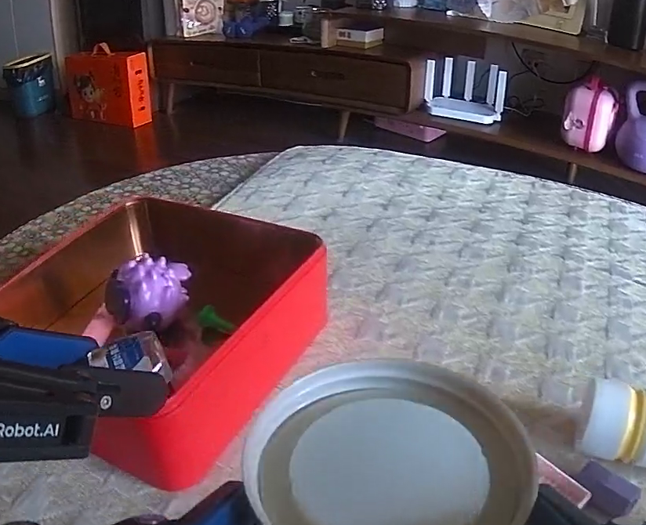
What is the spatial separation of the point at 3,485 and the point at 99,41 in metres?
2.559

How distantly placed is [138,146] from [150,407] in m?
2.077

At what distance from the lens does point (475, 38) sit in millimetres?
1749

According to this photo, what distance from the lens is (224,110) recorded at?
2.381 metres

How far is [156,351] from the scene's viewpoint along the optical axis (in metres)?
0.242

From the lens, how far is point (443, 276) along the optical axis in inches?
18.15

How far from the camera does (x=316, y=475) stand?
5.04 inches

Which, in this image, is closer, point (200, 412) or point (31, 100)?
point (200, 412)

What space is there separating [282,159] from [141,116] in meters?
1.875

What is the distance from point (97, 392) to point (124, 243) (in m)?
0.288

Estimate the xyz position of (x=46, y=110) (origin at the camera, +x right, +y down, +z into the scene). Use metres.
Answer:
(-1.402, -0.807, 2.670)

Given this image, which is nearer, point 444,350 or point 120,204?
point 444,350

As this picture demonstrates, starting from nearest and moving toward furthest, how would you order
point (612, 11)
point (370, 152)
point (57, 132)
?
point (370, 152) → point (612, 11) → point (57, 132)

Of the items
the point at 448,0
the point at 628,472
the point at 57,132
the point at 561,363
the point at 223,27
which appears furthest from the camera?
the point at 57,132

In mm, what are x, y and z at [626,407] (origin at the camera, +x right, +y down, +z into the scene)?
(163, 74, 277)

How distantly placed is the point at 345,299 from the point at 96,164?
1.841 metres

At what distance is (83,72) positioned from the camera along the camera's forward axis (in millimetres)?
2341

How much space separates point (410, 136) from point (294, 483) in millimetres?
1994

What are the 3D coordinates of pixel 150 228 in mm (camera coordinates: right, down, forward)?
(-142, -31, 468)

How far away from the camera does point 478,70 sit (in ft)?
5.959

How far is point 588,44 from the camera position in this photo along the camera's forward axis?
1.562 m

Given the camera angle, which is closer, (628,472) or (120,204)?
(628,472)

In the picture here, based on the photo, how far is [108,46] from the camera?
237.5 centimetres
